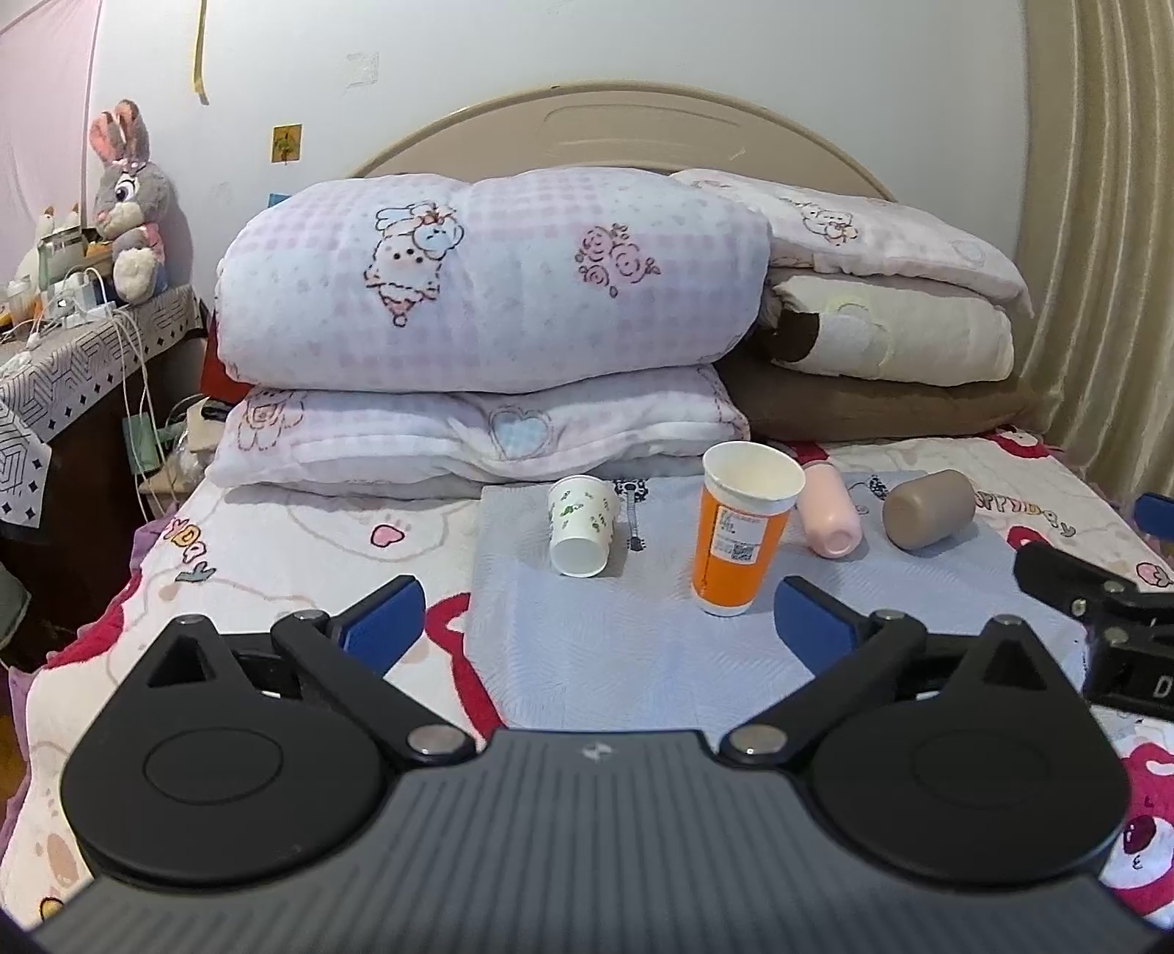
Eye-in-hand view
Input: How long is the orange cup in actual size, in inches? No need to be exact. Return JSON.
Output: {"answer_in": 6}
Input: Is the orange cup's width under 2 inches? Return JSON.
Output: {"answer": false}
